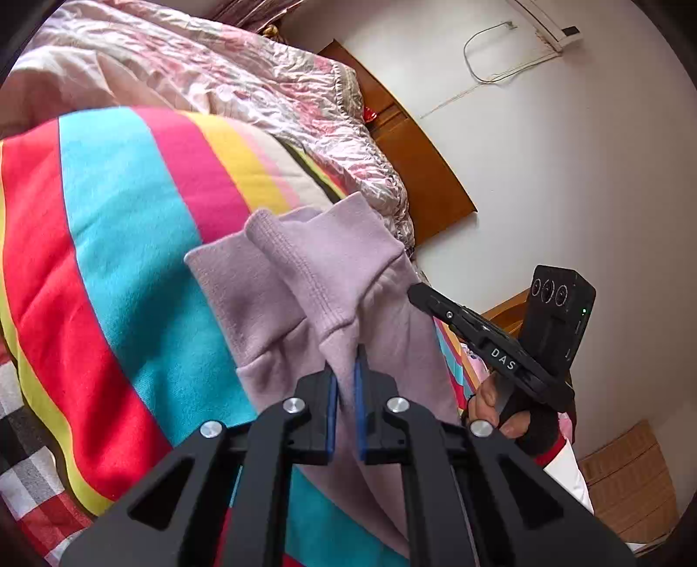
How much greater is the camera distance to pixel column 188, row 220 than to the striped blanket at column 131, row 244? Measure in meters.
0.026

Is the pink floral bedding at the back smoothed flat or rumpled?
Rumpled

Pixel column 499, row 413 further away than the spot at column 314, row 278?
Yes.

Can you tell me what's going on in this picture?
A gripper's jaws are closing on a mauve piece of fabric lying on colourful striped bedding, while a person's hand holds another black gripper device marked DAS nearby.

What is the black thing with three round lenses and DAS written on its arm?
A hand-held gripper device

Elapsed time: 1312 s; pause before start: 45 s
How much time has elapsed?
The elapsed time is 1312 s.

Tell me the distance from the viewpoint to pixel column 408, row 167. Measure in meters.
1.478

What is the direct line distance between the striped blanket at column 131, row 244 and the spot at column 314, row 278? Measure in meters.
0.096

